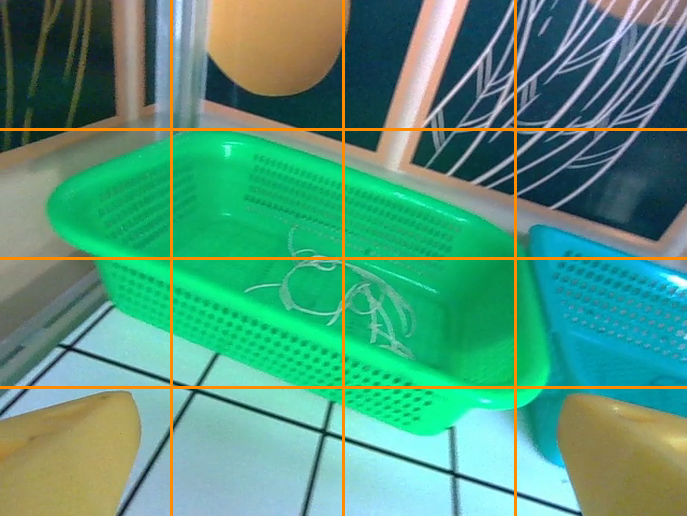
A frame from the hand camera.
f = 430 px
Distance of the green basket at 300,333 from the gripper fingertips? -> 6.5 inches.
